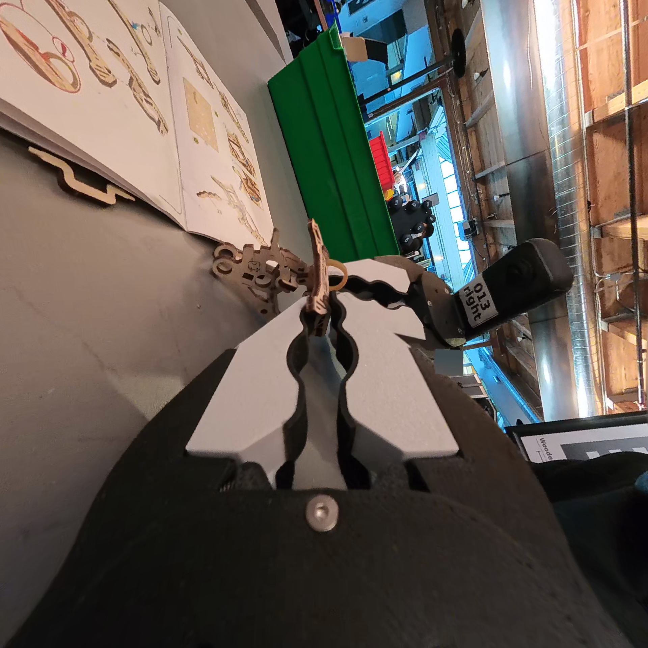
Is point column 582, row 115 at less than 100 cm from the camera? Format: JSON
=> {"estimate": false}
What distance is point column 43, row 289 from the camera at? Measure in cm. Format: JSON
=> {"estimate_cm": 8.2}
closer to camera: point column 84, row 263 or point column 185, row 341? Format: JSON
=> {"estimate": "point column 84, row 263"}
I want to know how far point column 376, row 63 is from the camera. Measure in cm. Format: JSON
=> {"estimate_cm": 489.4}
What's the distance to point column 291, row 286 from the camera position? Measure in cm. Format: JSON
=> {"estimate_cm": 14.9}
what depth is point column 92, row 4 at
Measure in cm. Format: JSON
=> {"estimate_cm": 11.1}
